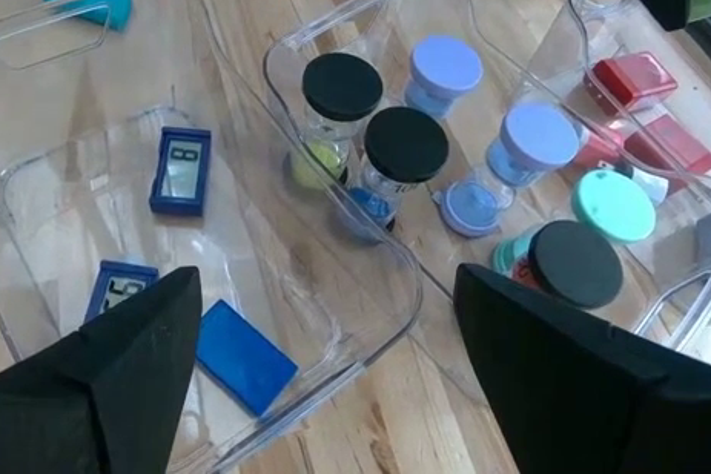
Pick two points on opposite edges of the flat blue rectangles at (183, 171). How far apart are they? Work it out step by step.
Actual span ≈ 3.6 cm
Edges: (156, 168), (208, 175)
Span in pixels = √((208 − 156)² + (175 − 168)²) = 52 px
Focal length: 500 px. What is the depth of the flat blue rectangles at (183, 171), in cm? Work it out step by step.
Depth = focal length × actual span ÷ span in pixels = 500 × 3.6 ÷ 52 = 34.6 cm
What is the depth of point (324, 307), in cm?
32.3
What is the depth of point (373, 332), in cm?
31.9
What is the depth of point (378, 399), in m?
0.299
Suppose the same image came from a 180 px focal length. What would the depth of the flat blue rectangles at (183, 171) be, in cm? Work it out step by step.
Depth = focal length × actual span ÷ span in pixels = 180 × 3.6 ÷ 52 = 12.5 cm
